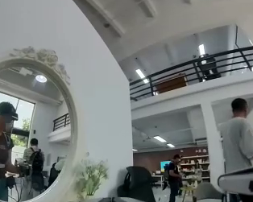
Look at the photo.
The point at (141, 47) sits 4.59 m from the camera.
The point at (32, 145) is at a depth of 0.37 m.
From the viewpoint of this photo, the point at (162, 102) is 3.15 m away.
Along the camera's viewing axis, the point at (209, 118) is 2.31 m out.
